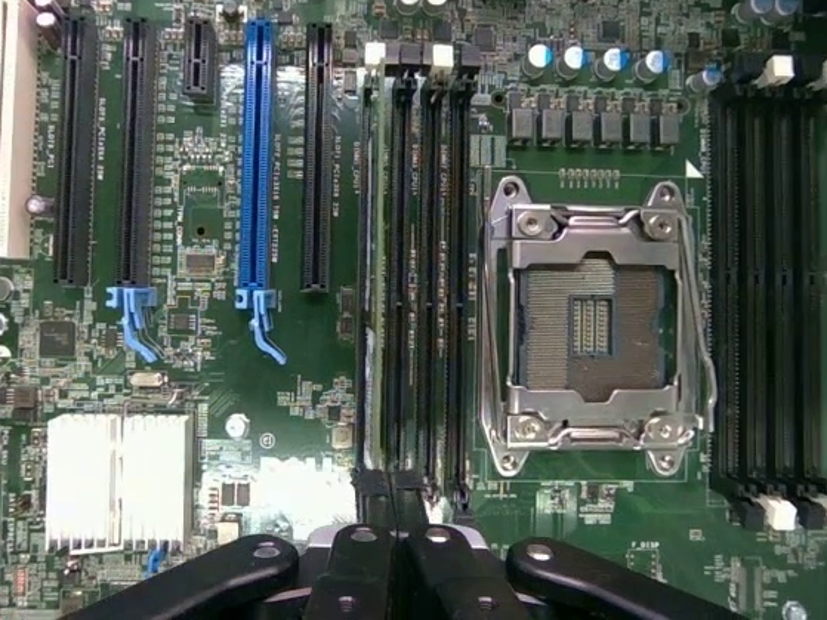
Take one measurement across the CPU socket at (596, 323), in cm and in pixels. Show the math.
Physical size: about 8.3 cm
Edge pixels: (596, 207), (596, 449)
Apparent size = 449 - 207 = 242 px
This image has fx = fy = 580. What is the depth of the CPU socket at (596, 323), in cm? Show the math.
Depth = focal length * physical size / apparent size = 580 * 8.3 / 242 = 19.9 cm
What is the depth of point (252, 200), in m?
0.196
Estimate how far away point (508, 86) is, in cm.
20.7
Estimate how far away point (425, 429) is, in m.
0.199
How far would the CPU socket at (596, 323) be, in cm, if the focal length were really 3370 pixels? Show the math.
Depth = focal length * physical size / apparent size = 3370 * 8.3 / 242 = 115.6 cm
